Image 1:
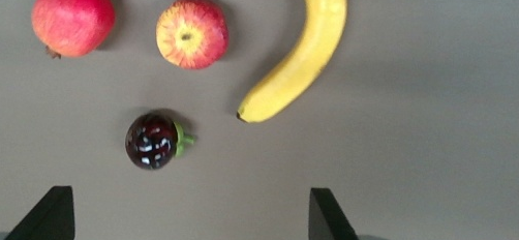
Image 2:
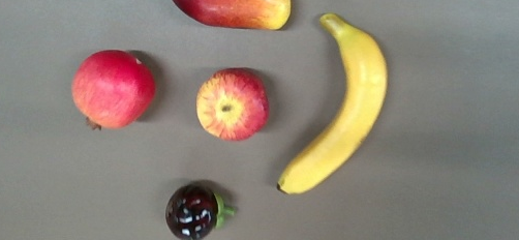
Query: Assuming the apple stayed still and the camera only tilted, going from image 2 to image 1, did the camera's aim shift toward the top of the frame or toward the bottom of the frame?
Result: toward the bottom of the frame
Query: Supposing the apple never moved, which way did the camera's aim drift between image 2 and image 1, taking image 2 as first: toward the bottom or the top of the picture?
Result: the bottom
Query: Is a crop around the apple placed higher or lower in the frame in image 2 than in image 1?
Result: lower
